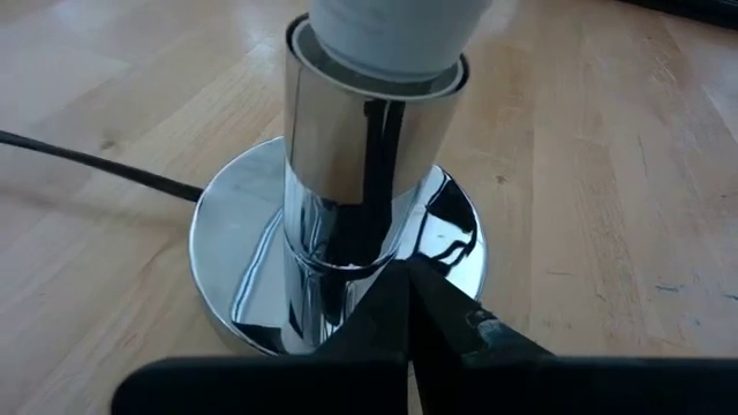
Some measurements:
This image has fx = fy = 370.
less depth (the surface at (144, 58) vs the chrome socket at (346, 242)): The chrome socket at (346, 242)
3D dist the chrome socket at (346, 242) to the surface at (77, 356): 10.4cm
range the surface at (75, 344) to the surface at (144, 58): 17.8cm
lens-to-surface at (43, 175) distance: 17.0cm
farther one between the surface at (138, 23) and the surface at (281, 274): The surface at (138, 23)
